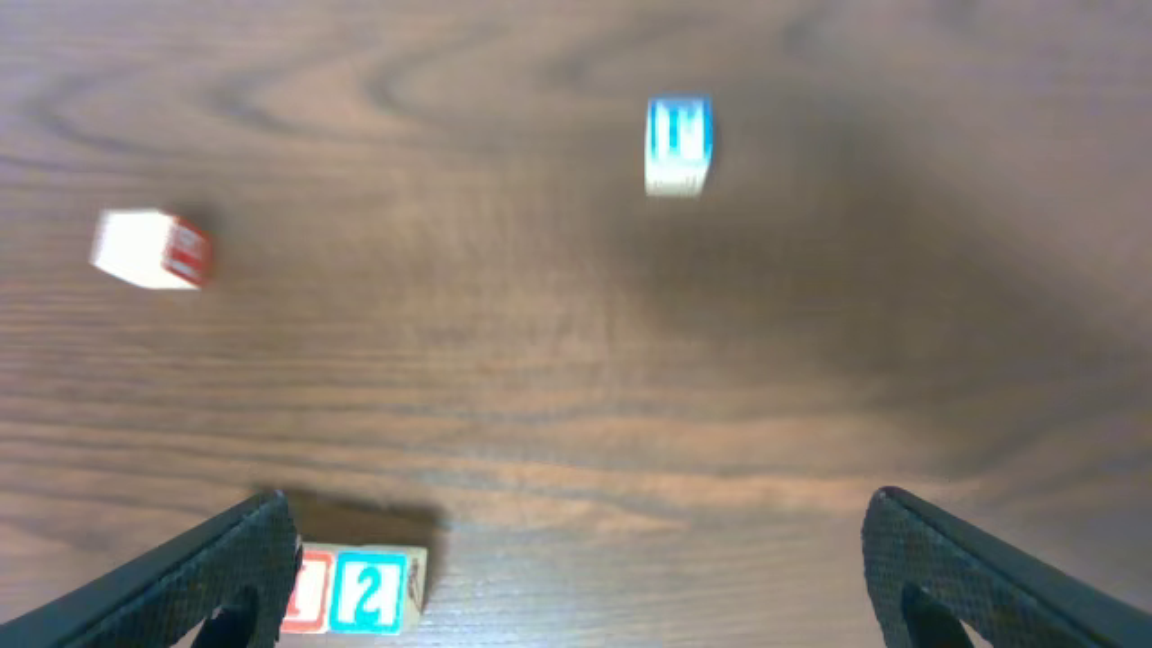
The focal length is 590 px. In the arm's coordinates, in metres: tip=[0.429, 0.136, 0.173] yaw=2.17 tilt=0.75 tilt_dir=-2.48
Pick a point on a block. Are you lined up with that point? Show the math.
Block: at (677, 143)
Where the gripper would land if lowered straight down: (596, 524)
Gap right in the picture ≈ 0.043 m
Gap up in the picture ≈ 0.174 m
Picture right, in the arm's axes = (cos(yaw), sin(yaw)) = (cos(2.17), sin(2.17)) = (-0.564, 0.826)
Picture up, in the arm's axes = (-sin(yaw), cos(yaw)) = (-0.826, -0.564)
Move = gap right × picture right + gap up × picture up = 0.043 × (-0.564, 0.826) + 0.174 × (-0.826, -0.564) = (-0.168, -0.063) m
Goal = tip + move = (0.429, 0.136) + (-0.168, -0.063) = (0.261, 0.073) m
Distance to move = √((-0.168)² + (-0.063)²) = 0.179 m
Lined up (within 0.02 m)? 0.179 ≥ 0.02, so no
